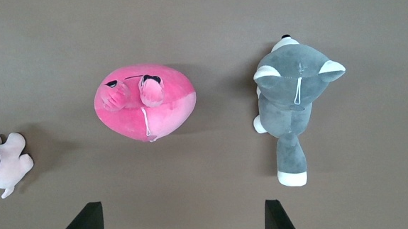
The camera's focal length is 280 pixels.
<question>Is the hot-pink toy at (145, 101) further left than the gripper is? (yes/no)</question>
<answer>yes</answer>
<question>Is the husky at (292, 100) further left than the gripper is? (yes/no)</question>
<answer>no</answer>
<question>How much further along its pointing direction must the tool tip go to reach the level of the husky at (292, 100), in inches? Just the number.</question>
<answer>11.4</answer>
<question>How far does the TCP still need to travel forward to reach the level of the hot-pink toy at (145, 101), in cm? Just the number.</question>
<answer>26.4</answer>
